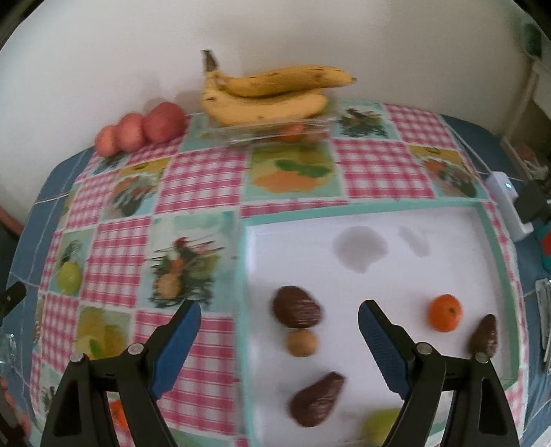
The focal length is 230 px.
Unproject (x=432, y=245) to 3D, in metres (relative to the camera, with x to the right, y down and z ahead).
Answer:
(0.167, 0.020, 0.199)

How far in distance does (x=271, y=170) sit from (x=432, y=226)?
7.93 inches

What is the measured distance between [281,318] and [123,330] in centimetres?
18.2

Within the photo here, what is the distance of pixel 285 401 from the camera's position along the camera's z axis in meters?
0.146

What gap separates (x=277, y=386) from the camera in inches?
6.05

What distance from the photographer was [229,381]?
16.1 cm

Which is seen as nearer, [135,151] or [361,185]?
[361,185]

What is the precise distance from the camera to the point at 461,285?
0.173 meters

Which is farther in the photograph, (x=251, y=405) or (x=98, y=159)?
(x=98, y=159)

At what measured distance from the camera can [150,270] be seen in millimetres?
225

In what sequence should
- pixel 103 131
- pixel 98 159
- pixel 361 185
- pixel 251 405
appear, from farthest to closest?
pixel 98 159
pixel 103 131
pixel 361 185
pixel 251 405

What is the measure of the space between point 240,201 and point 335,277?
5.14 inches

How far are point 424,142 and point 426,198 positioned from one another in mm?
135

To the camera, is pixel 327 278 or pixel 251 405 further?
pixel 327 278

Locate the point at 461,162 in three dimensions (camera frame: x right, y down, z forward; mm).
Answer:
(300, -108, 267)

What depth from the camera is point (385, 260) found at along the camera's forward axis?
199mm

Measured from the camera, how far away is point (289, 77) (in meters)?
0.249

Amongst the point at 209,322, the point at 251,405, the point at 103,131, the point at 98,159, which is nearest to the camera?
the point at 251,405

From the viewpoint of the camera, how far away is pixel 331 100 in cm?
26.8

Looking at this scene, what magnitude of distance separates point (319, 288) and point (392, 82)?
1.262ft

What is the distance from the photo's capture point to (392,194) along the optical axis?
0.234 m

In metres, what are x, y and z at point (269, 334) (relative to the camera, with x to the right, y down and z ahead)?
(-0.005, 0.095, 0.178)

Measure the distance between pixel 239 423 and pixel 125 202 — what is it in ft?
1.028
